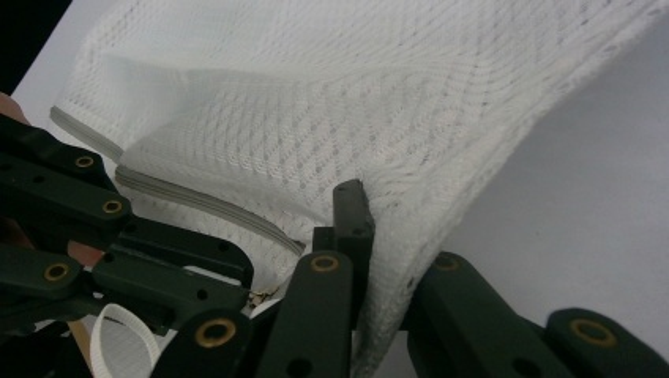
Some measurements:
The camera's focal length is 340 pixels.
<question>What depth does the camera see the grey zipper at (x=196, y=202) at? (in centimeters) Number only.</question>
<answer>17.4</answer>
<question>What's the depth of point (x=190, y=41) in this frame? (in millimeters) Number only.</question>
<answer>236</answer>
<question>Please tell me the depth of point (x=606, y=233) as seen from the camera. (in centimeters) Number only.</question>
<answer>10.6</answer>
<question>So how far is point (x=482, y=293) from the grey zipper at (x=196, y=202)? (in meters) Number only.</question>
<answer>0.148</answer>
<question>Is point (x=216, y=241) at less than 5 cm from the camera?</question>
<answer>No</answer>
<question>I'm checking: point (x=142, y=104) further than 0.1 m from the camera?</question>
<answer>Yes</answer>
